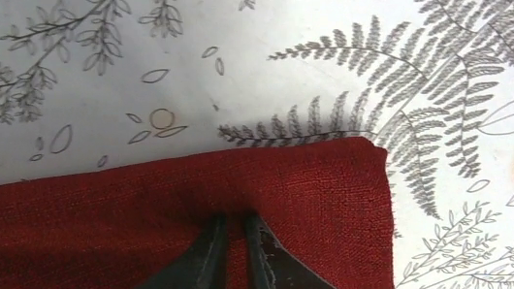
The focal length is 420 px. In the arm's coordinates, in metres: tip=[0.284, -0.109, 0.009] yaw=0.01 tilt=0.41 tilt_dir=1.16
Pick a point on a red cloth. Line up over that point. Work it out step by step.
Red cloth: at (73, 234)
Where the gripper would land: (236, 225)
Offset right in the image ~ -0.056 m
Offset up in the image ~ 0.003 m
Image right, in the arm's axes = (cos(yaw), sin(yaw)) = (cos(0.01), sin(0.01)) = (1.000, 0.010)
Image up, in the arm's axes = (-sin(yaw), cos(yaw)) = (-0.010, 1.000)
Move = offset right * image right + offset up * image up = -0.056 * (1.000, 0.010) + 0.003 * (-0.010, 1.000) = (-0.056, 0.002) m
Goal = tip + move = (0.284, -0.109) + (-0.056, 0.002) = (0.228, -0.107) m
Distance to move = sqrt((-0.056)**2 + 0.002**2) = 0.056 m
Lined up before moving (within 0.02 m)? 0.056 >= 0.02, so no
